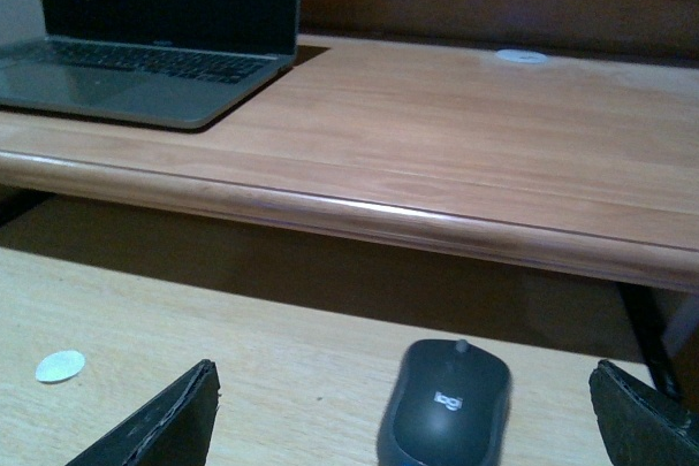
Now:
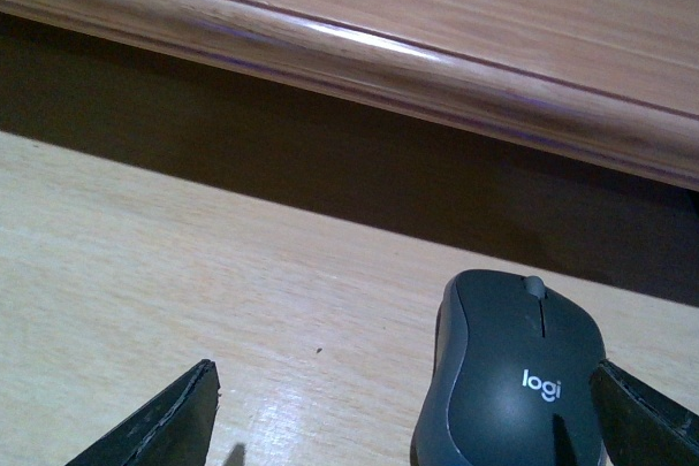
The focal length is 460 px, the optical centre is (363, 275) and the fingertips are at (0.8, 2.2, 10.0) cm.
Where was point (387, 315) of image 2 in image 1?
[368, 375]
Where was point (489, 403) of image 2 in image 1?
[416, 414]
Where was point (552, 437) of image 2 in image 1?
[454, 432]
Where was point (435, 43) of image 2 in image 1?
[377, 200]
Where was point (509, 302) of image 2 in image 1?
[438, 355]
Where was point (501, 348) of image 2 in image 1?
[426, 382]
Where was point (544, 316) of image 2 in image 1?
[458, 361]
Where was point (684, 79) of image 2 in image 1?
[544, 203]
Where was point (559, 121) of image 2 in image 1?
[460, 238]
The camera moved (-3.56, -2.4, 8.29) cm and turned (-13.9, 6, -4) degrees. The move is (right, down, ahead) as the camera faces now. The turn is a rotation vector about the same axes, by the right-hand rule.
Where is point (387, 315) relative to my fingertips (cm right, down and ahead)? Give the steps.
Same point in image 1: (368, 375)
Lens distortion: small
Without the rotation = (368, 375) rotated by (13.9, -6, 4) degrees = (317, 260)
Disparity in x = 317 - 387 = -70 px
Pixels from centre = 317 - 363 = -46 px
Depth = (focal length * move right - pixels from centre * move ahead) / disparity = (460 * (-3.56) - (-46) * 8.29) / (-70) = (-1637.6 - (-381.34)) / (-70) = -1256.26 / (-70) = 17.9 cm
Right of the camera = (x - centre x) * depth / focal length = (387 - 363) * 17.9 / 460 = 0.9 cm
Down from the camera = (y - centre y) * depth / focal length = (315 - 275) * 17.9 / 460 = 1.6 cm
From the fingertips = (right, down, depth) - fingertips = (0.9, 1.6, 17.9) - (0.8, 2.2, 10.0) = (0.1, -0.6, 7.9) cm
Is that point where the fingertips would close? no
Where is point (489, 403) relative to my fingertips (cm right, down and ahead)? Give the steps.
Same point in image 1: (416, 414)
Lens distortion: small
Without the rotation = (416, 414) rotated by (13.9, -6, 4) degrees = (361, 299)
Disparity in x = 361 - 489 = -128 px
Pixels from centre = 361 - 363 = -2 px
Depth = (focal length * move right - pixels from centre * move ahead) / disparity = (460 * (-3.56) - (-2) * 8.29) / (-128) = (-1637.6 - (-16.58)) / (-128) = -1621.02 / (-128) = 12.7 cm
Right of the camera = (x - centre x) * depth / focal length = (489 - 363) * 12.7 / 460 = 3.5 cm
Down from the camera = (y - centre y) * depth / focal length = (403 - 275) * 12.7 / 460 = 3.5 cm
From the fingertips = (right, down, depth) - fingertips = (3.5, 3.5, 12.7) - (0.8, 2.2, 10.0) = (2.7, 1.3, 2.7) cm
Is that point where the fingertips would close? no
